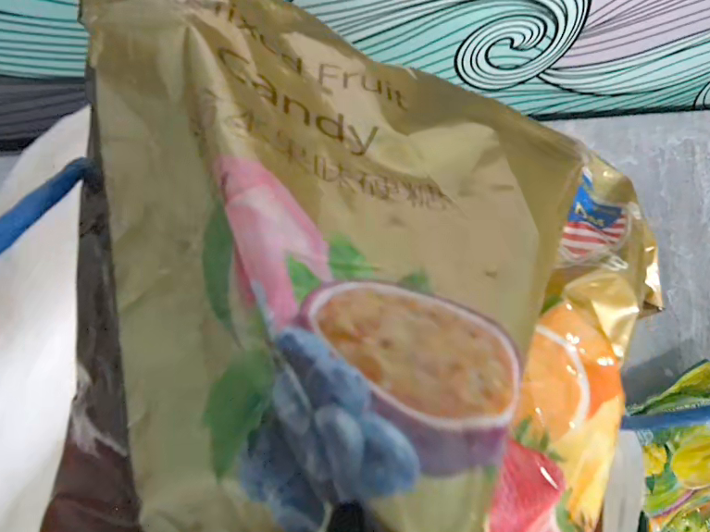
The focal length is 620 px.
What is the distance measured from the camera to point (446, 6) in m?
0.49

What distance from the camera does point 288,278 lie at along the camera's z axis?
93 millimetres

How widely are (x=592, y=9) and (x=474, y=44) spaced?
110 mm

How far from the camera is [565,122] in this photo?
637 millimetres

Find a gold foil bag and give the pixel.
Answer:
(309, 206)

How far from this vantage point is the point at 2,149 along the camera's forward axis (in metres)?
0.52

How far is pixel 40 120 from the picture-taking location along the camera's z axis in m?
0.52

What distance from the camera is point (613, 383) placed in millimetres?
122

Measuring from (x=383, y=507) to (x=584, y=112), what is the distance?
645 mm

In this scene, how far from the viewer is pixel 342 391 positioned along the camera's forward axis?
8.7cm

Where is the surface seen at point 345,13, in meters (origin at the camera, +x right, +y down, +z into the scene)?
(-0.007, -0.189, 0.477)

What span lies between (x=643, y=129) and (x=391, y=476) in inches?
26.22

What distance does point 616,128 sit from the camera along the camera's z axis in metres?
0.64

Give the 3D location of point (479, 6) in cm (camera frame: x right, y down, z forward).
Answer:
(10.5, -20.4, 49.7)
